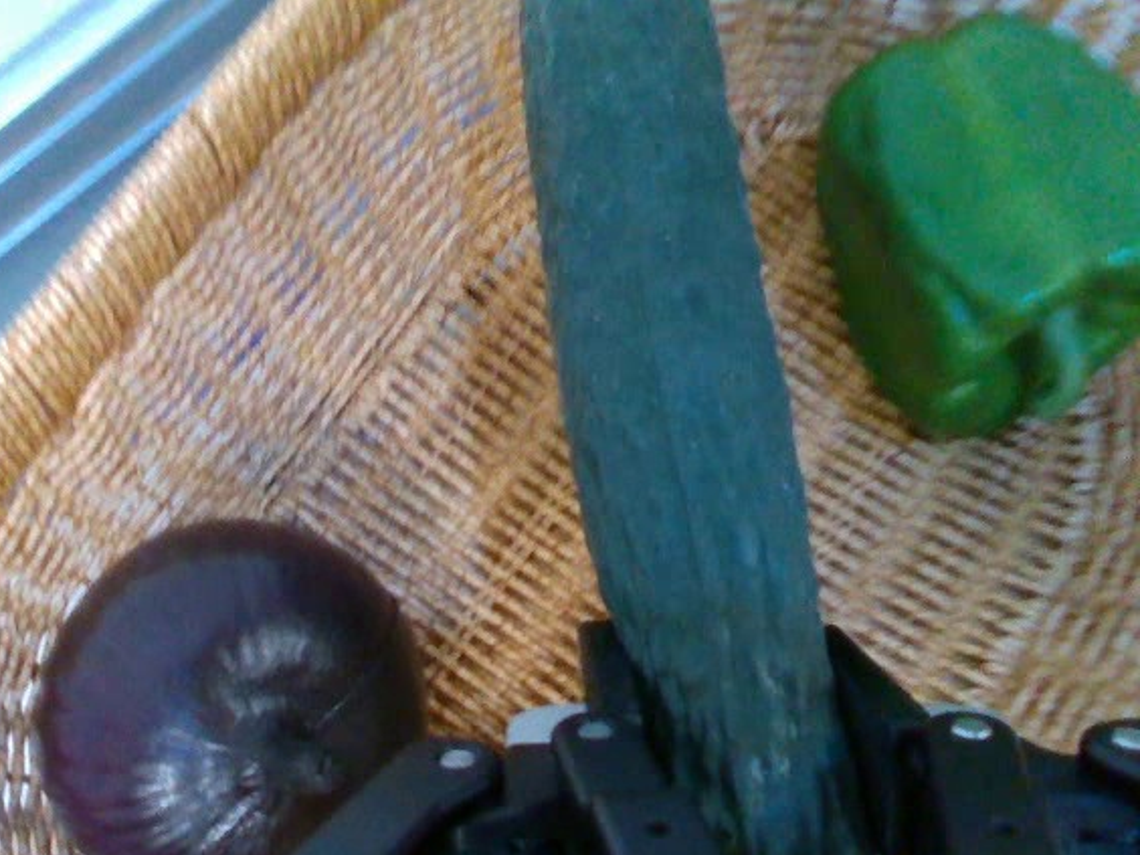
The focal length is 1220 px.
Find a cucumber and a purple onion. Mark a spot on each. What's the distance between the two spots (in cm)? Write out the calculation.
Cucumber: pixel (674, 403), depth ≈ 16.3 cm
Purple onion: pixel (221, 706), depth ≈ 23.4 cm
Gap across the image ≈ 9.3 cm
Depth gap = 23.4 - 16.3 = 7.1 cm
Distance = √(gap across the image² + depth gap²) = √(9.3² + 7.1²) = 11.7 cm
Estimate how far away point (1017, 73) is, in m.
0.266
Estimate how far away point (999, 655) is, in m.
0.292
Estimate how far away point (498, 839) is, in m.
0.129
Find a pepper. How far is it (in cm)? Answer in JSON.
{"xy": [989, 211], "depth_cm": 25.8}
